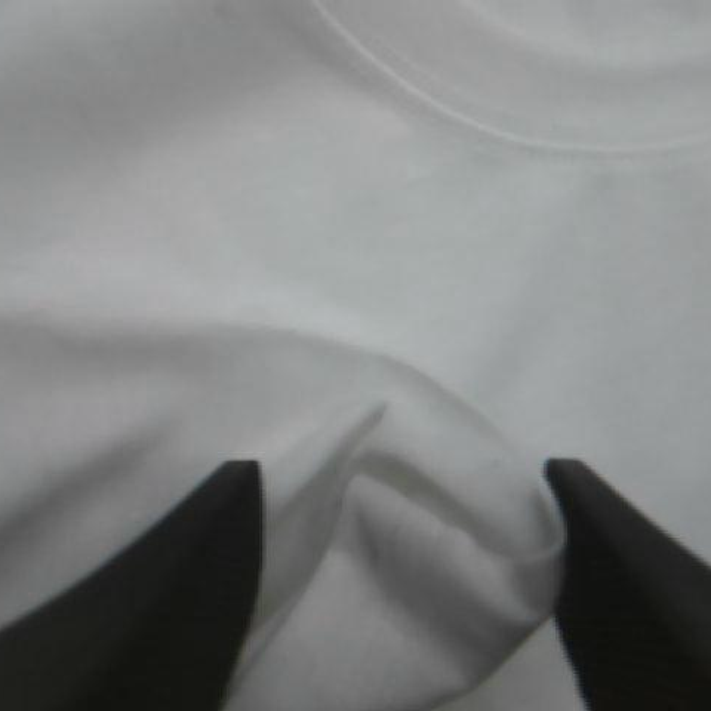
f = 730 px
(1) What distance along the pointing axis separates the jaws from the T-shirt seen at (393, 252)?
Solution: 1.9 inches along the approach axis.
